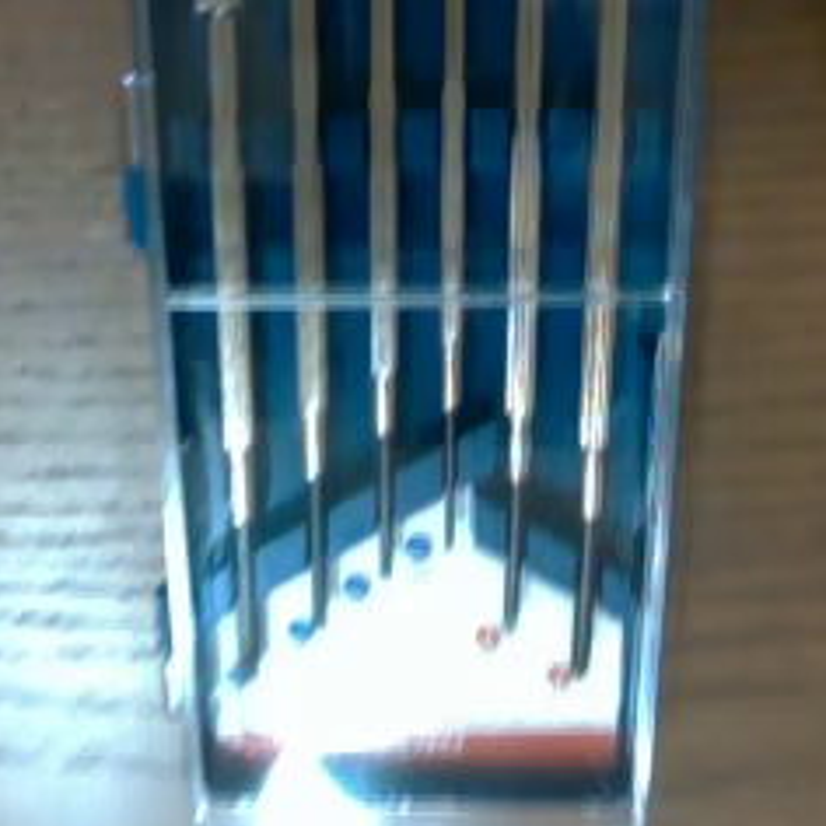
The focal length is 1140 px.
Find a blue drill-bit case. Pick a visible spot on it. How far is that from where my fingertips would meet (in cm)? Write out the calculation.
Where the fingertips would meet: at (344, 815), depth ≈ 9.5 cm
Blue drill-bit case: at (407, 729), depth ≈ 18.2 cm
Ahead = object depth − fingertip depth = 18.2 − 9.5 = 8.7 cm
Right of the fingertips ≈ 1.0 cm
Down from the fingertips ≈ 1.8 cm
Distance = √(ahead² + right² + down²) = √(8.7² + 1.0² + 1.8²) = 8.9 cm
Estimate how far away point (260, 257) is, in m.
0.154
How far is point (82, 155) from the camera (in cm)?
15.9
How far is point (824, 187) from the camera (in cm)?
15.4
